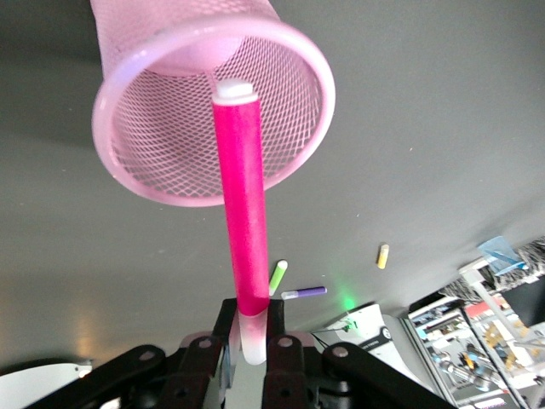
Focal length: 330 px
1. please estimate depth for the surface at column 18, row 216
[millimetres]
The range from the camera to the surface at column 18, row 216 is 251mm.
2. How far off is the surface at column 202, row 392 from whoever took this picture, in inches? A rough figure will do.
The surface at column 202, row 392 sits 3in from the camera.
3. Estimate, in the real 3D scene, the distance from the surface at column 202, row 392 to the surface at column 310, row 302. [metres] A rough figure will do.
The direct distance between the surface at column 202, row 392 and the surface at column 310, row 302 works out to 0.78m.
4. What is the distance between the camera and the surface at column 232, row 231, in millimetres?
The surface at column 232, row 231 lies at roughly 123mm from the camera.
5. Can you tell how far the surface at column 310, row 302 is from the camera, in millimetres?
The depth of the surface at column 310, row 302 is 838mm.
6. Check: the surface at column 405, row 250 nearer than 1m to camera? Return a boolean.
True
